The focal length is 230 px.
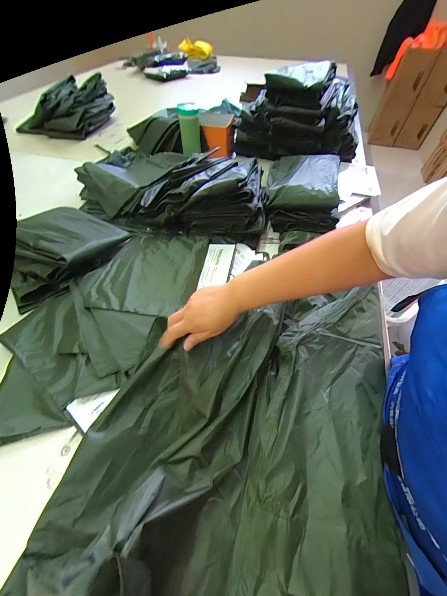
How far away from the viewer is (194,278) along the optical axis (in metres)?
0.536

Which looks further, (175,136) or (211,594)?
(175,136)

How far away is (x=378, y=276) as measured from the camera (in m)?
0.319

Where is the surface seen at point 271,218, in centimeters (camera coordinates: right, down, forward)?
(13.5, -22.3, 65.5)

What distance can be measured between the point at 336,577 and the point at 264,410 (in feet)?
0.601

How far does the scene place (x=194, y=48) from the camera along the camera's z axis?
1.858 m

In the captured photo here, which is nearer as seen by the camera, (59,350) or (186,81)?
(59,350)

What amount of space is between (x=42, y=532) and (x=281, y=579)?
11.28 inches

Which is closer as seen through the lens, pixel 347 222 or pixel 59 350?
pixel 59 350

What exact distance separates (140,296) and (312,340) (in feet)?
1.189

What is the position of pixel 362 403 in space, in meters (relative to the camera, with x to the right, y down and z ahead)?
(0.227, 0.172, 0.382)

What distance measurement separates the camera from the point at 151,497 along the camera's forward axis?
0.279 metres

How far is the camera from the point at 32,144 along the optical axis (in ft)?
3.381

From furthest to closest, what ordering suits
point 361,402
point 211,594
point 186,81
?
point 186,81, point 361,402, point 211,594

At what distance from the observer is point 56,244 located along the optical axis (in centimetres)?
54.2

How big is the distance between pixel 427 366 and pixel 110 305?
0.497m

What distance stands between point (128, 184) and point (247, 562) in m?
0.833

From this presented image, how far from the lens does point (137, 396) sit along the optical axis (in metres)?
0.384

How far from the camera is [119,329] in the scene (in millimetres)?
455

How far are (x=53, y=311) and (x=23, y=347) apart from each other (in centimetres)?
8.6

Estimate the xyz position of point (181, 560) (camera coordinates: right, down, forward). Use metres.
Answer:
(-0.052, 0.322, 0.288)

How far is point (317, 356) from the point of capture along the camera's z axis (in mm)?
434

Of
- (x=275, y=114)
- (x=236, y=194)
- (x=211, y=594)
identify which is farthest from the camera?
(x=275, y=114)
